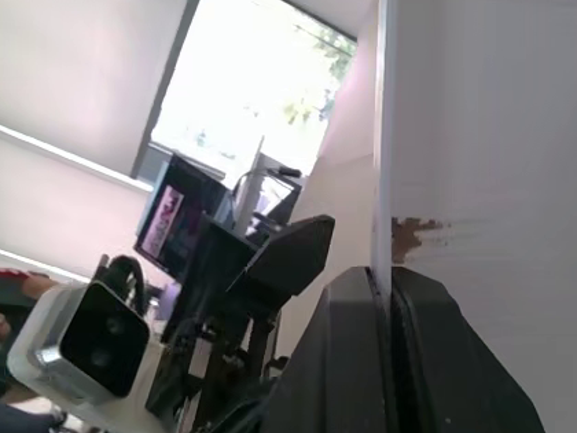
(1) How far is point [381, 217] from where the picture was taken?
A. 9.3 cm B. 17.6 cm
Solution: A
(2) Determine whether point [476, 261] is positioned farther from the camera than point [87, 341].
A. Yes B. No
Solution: B
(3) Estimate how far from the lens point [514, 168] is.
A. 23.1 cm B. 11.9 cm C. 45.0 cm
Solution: B
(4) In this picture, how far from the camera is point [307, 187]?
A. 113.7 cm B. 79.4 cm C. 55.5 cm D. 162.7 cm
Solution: B
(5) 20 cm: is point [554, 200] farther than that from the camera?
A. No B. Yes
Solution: A
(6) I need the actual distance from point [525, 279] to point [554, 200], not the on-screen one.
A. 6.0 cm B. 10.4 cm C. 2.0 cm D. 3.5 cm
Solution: C
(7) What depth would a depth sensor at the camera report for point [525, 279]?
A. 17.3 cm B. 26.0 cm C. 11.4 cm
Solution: C
